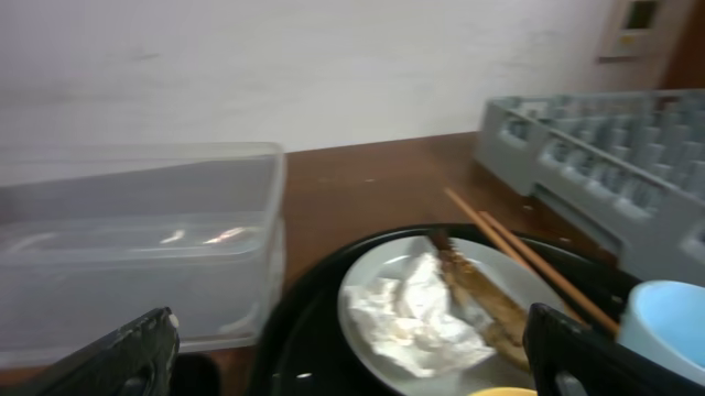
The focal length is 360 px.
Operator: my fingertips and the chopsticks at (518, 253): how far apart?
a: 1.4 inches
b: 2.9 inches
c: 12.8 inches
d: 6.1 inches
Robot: c: 12.8 inches
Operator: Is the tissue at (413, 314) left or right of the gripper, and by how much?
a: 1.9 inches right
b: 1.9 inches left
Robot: a: 1.9 inches right
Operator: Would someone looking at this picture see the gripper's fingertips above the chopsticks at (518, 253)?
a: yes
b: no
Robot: b: no
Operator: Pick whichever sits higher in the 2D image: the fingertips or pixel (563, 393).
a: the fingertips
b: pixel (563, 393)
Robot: a: the fingertips
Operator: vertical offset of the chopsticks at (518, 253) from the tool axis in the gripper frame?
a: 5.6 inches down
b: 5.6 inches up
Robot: a: 5.6 inches down
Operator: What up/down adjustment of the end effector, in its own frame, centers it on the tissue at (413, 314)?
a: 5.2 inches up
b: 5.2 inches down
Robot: b: 5.2 inches down
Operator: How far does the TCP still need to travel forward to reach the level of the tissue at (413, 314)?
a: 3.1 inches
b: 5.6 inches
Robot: b: 5.6 inches
